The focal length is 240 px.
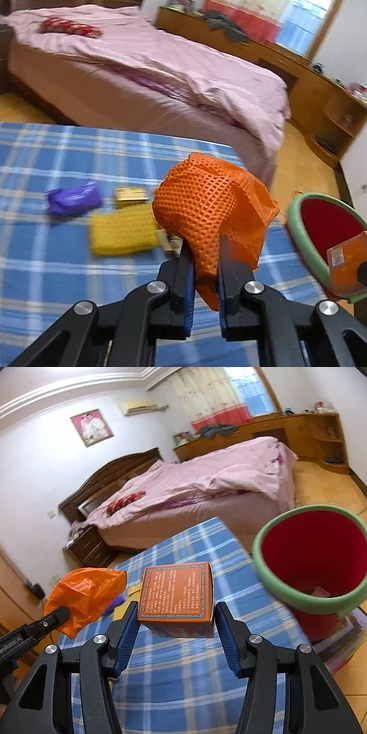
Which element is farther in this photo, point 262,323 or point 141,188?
point 141,188

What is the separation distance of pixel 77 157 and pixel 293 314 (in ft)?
1.220

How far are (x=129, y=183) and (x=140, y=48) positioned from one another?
1.268 m

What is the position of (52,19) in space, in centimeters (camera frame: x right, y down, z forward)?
(-91.8, -107.8, 114.6)

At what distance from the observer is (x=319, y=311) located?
60mm

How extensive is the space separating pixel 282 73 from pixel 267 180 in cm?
248.2

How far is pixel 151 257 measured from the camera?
27.4cm

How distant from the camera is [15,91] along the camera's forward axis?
1355 millimetres

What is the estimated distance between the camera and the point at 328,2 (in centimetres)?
223.7

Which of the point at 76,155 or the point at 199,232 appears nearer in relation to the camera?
the point at 199,232

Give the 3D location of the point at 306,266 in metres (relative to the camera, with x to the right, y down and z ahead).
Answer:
(0.192, 0.133, 0.328)

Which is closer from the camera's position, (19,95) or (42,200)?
(42,200)

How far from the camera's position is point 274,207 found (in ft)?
0.455

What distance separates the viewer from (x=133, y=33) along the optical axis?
1.686 m

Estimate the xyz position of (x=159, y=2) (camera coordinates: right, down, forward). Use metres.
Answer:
(-0.433, -2.658, 2.806)

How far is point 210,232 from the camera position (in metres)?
0.103

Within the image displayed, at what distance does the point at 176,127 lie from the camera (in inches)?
37.55

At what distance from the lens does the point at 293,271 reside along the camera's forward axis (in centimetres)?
31.4

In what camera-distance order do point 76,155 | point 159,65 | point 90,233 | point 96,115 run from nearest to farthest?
point 90,233, point 76,155, point 159,65, point 96,115

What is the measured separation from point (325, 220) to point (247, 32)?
3.287m

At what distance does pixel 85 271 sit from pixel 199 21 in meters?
3.507

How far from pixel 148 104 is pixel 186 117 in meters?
0.176

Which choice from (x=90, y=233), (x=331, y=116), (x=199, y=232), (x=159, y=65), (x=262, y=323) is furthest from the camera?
(x=331, y=116)
